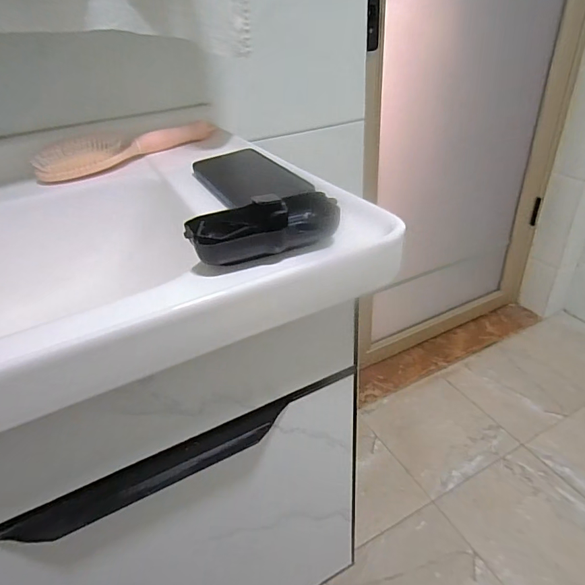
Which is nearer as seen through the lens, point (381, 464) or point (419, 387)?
point (381, 464)

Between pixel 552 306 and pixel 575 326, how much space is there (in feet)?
0.339

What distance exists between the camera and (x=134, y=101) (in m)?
0.668

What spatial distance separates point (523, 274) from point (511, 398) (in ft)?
1.465

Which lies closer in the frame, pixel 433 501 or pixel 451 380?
pixel 433 501

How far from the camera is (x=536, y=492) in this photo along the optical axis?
3.139ft

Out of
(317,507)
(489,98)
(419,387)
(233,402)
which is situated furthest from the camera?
(419,387)

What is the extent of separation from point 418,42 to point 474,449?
1.005 m

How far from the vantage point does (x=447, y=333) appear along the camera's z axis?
1.358 meters

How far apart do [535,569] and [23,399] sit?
3.247 feet

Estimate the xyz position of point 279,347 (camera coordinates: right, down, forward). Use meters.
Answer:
(-0.012, 0.048, 0.371)

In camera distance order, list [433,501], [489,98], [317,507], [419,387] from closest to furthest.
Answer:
[317,507] → [433,501] → [489,98] → [419,387]

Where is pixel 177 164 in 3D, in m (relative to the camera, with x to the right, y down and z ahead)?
(-0.152, -0.170, 0.546)

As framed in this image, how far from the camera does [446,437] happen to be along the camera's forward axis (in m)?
1.078

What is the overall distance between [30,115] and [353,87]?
20.25 inches

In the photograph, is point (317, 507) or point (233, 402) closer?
point (233, 402)

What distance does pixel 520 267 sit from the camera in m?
1.376

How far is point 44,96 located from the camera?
56.7cm

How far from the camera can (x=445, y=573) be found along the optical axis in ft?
2.745

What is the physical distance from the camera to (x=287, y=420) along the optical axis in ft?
1.258

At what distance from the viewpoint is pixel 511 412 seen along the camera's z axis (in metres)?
1.121

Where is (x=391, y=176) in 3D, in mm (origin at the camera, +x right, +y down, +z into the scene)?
(278, -326, 1173)

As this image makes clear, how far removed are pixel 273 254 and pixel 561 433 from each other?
1091 mm
